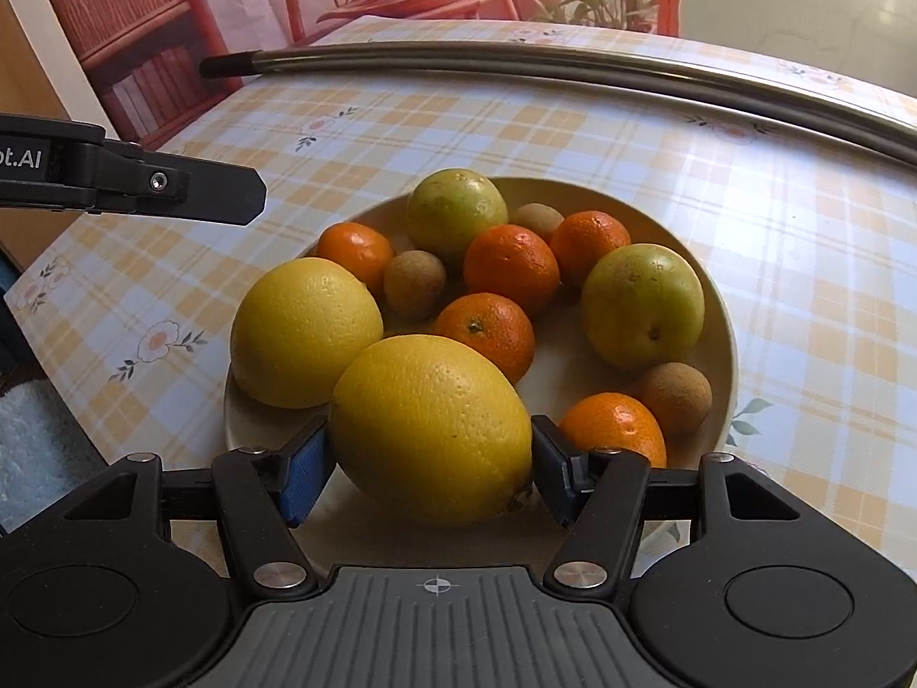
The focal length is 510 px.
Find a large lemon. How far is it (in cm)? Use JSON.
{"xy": [429, 431], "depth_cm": 10.8}
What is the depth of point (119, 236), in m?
0.360
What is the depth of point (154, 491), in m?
0.072
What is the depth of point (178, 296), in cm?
28.7
